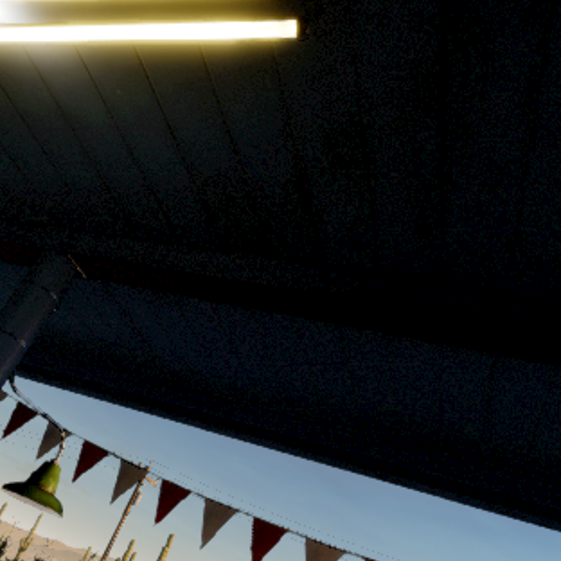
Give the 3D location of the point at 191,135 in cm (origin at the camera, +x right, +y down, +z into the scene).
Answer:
(-44, -71, 289)

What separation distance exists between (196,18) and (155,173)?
1153 millimetres

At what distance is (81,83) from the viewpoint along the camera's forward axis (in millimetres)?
2880

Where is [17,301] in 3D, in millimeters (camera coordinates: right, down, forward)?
(-1721, 145, 3723)

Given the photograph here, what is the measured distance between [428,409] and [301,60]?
2.88 m

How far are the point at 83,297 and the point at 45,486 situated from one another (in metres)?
1.60

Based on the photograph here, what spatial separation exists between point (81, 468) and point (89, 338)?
127cm

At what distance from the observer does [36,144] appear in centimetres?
342

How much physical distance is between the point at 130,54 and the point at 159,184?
814mm

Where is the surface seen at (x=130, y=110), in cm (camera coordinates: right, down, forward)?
(-75, -83, 291)

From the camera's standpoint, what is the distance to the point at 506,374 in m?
3.56

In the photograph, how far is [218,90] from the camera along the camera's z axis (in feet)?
8.55

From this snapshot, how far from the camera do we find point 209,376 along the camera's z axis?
5.36 meters

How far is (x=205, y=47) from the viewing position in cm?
245

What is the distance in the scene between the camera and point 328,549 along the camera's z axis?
4.53 m

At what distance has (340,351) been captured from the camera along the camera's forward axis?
408 cm

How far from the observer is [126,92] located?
111 inches
